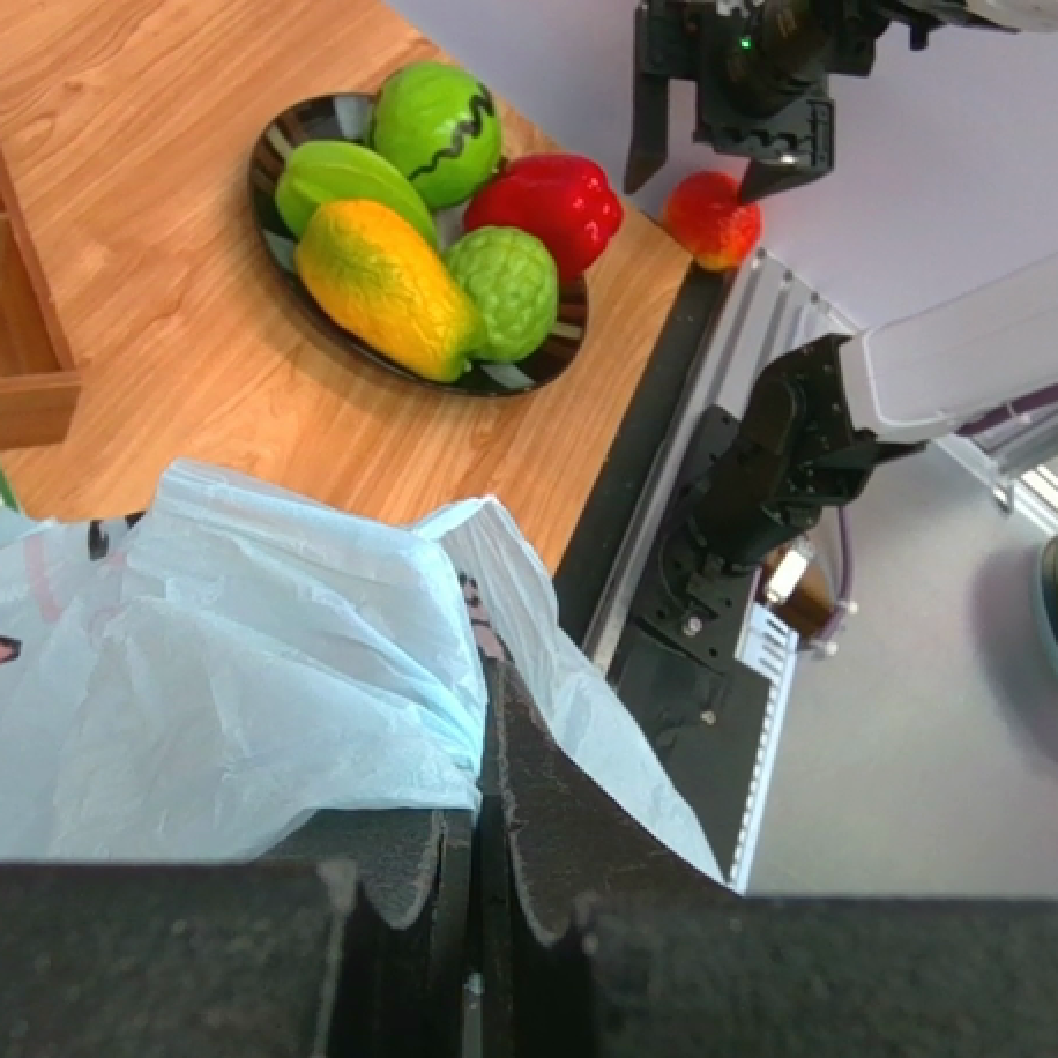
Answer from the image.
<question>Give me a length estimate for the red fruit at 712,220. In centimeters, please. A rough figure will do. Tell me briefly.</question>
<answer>Best guess, 8 cm.</answer>
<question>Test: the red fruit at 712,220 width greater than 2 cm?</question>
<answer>Yes</answer>
